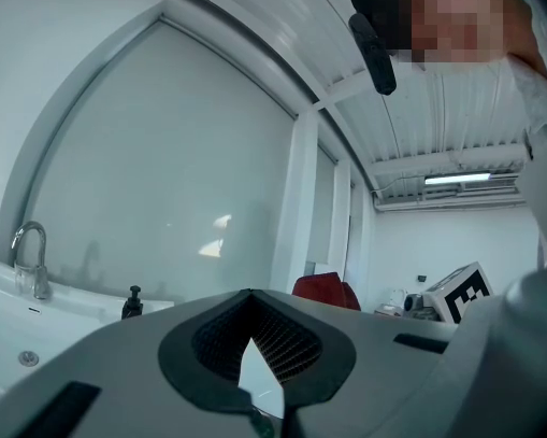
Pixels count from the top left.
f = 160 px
1. Give me the range from the camera to the dispenser at (133, 304). Report lengths in mm.
about 407 mm
2. How much distance separates the camera from the spot at (101, 212)? Report lengths in mm.
about 485 mm
3. Which one is closer to the lens, the spot at (132, 158) or the spot at (191, 73), in this image?
the spot at (132, 158)
4. Seen from the camera, which is farther off, the spot at (176, 277) or the spot at (322, 79)?
the spot at (322, 79)
5. Need the farther of the spot at (170, 102) and the spot at (138, 133) from the camera.
the spot at (170, 102)
6. I need the actual distance from the spot at (101, 212) to the spot at (170, 102), not the on-screen one. Report lengths in mm.
about 737 mm
